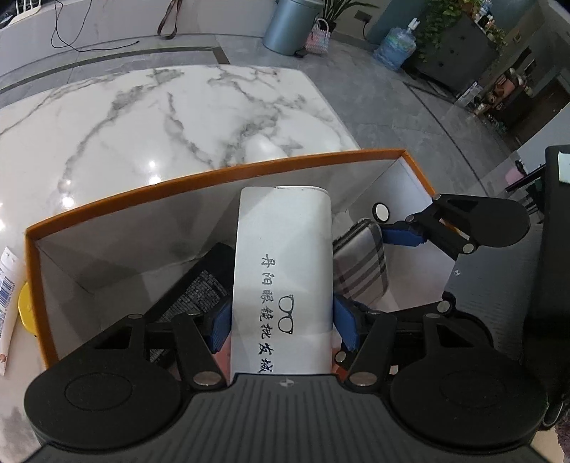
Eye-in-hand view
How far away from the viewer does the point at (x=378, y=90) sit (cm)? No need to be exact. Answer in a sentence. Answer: From the lens, the point at (x=378, y=90) is about 150 cm away.
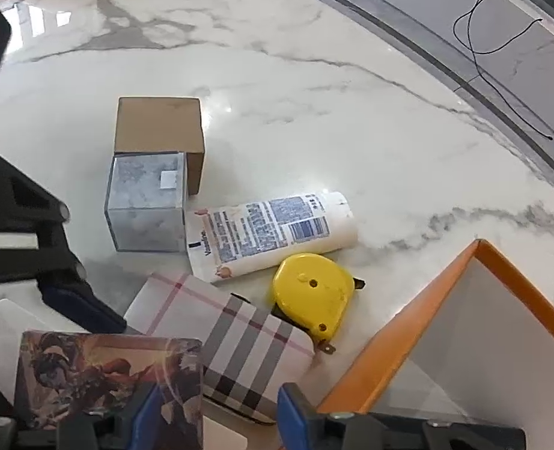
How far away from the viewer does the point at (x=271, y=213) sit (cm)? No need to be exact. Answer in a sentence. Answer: From the lens, the point at (x=271, y=213) is about 29 cm away.
